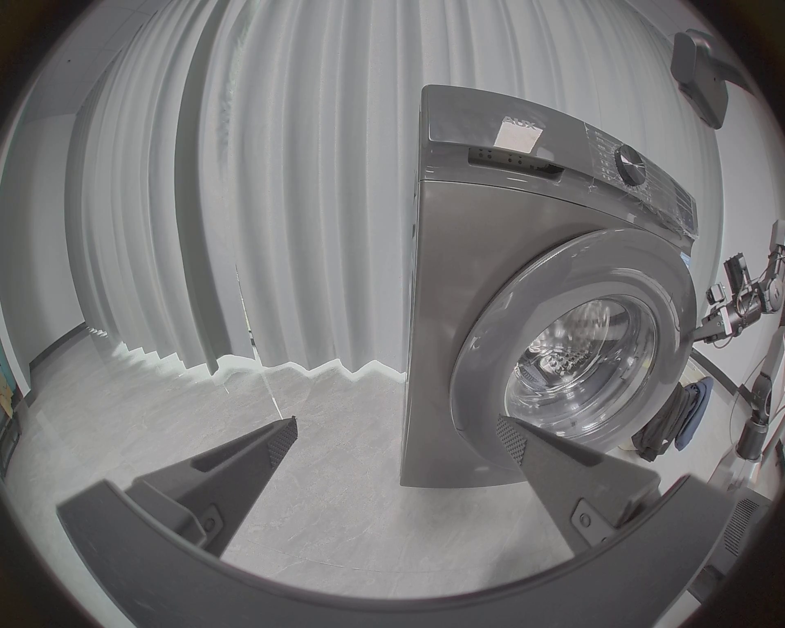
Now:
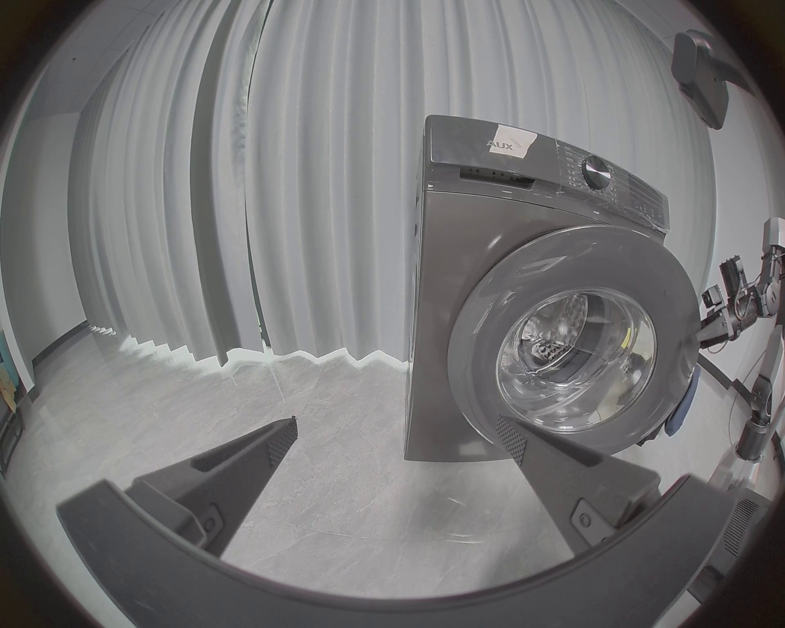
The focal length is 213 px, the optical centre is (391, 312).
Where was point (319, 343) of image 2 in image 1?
[310, 354]
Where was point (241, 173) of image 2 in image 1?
[227, 172]
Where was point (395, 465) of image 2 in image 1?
[390, 491]
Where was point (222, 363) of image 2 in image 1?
[212, 371]
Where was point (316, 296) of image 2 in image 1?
[307, 303]
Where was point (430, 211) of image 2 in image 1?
[428, 206]
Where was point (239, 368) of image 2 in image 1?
[231, 376]
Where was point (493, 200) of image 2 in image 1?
[511, 193]
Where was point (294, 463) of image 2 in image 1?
[281, 485]
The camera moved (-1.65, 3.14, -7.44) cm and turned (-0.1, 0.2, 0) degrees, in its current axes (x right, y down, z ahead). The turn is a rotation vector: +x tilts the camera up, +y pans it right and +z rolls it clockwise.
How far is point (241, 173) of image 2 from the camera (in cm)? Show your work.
Match in image 1: (227, 172)
Lens distortion: too large to triangulate
Depth by eye ≈ 69.9 cm
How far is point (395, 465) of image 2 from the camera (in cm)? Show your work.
Match in image 1: (390, 491)
Lens distortion: too large to triangulate
Depth by eye ≈ 57.1 cm
